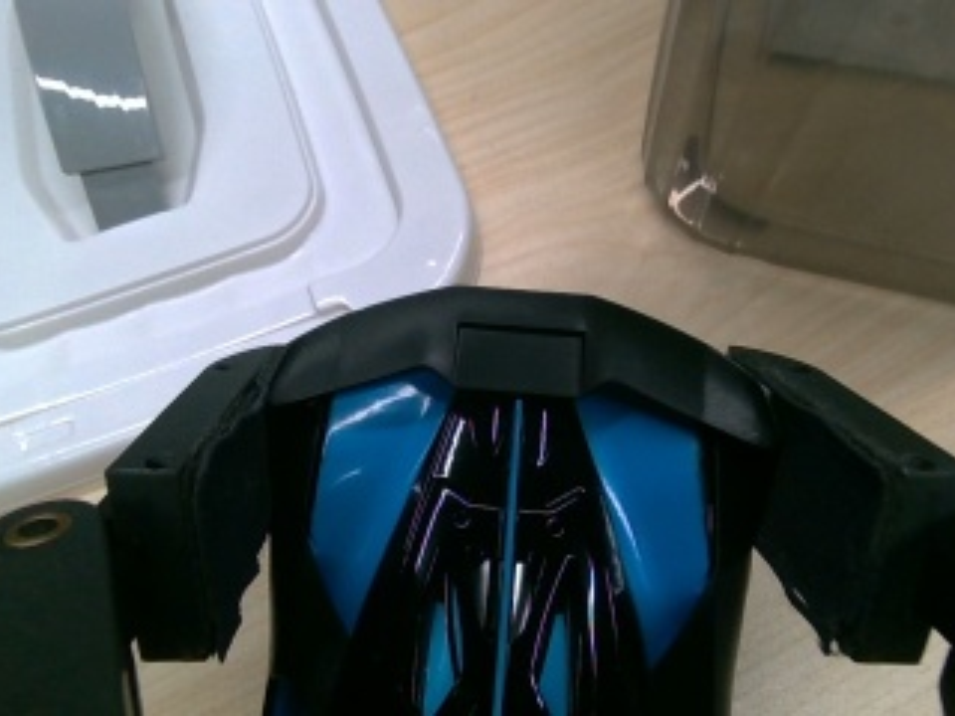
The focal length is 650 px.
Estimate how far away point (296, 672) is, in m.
0.075
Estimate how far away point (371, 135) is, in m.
0.179
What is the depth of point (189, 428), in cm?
7.0
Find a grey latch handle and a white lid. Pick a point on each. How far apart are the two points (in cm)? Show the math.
Grey latch handle: pixel (76, 31), depth ≈ 15.3 cm
White lid: pixel (22, 326), depth ≈ 15.4 cm
Difference in the image plane ≈ 7.2 cm
Depth difference = 15.4 - 15.3 = 0.1 cm
Straight-line distance = sqrt(difference in the image plane^2 + depth difference^2) = sqrt(7.2^2 + 0.1^2) = 7.2 cm
